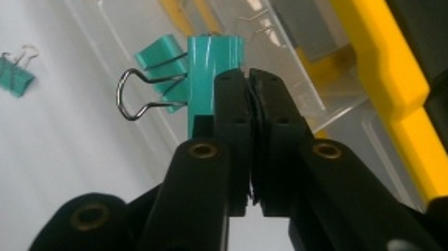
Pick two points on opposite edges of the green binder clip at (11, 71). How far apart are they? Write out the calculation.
Actual size: about 5.5 cm
Edge pixels: (2, 87), (27, 45)
Size in pixels = sqrt((27 - 2)^2 + (87 - 45)^2) = 49 px
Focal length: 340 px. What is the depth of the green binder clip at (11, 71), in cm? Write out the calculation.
Distance from the camera = focal length * actual size / size in pixels = 340 * 5.5 / 49 = 38.2 cm
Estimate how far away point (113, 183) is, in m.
0.409
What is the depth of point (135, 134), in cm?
41.5
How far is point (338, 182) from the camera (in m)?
0.064
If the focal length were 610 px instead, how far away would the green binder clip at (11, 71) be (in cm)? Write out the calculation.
Distance from the camera = focal length * actual size / size in pixels = 610 * 5.5 / 49 = 68.5 cm
